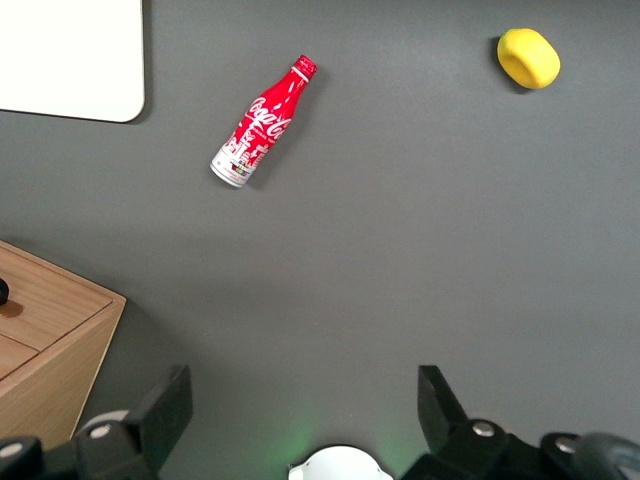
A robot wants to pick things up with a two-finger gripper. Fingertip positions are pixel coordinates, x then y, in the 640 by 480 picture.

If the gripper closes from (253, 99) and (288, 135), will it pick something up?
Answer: Yes

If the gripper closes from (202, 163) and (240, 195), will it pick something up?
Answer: No

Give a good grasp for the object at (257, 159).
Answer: [[245, 103], [289, 138]]

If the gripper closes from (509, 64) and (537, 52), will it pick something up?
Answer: No

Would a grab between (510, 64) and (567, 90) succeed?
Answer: No

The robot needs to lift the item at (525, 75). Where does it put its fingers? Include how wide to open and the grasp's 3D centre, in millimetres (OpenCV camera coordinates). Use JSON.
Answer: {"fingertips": [[502, 82], [545, 32]], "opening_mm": 75, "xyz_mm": [254, -233, 487]}

